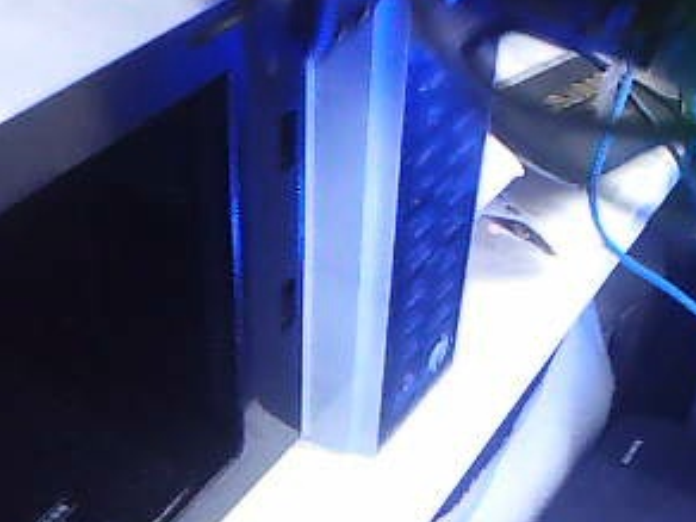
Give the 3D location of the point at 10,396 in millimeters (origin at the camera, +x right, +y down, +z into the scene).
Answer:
(-149, 60, 486)

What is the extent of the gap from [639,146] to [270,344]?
0.374 m

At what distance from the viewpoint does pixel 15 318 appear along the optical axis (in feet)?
1.685

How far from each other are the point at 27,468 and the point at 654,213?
45.6 centimetres

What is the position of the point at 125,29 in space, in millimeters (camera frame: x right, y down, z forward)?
(-62, -64, 306)

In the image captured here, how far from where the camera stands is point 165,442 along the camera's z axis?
0.474 m

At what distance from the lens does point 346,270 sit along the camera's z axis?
43.8 centimetres

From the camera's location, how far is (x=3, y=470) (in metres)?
0.456

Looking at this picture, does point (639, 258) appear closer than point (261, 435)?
No

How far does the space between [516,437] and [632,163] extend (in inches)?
8.46

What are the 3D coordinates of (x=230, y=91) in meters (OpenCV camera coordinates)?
(-0.038, -0.055, 0.357)

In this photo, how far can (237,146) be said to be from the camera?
377 millimetres

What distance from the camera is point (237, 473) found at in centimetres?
48.5

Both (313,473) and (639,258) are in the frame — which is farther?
(639,258)

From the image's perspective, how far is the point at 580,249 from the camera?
2.228ft

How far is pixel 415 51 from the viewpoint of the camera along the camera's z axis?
0.376 meters

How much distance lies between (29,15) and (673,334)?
679mm

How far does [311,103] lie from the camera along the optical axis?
1.290ft

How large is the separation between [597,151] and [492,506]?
272 millimetres

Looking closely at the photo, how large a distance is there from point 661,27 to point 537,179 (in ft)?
1.526
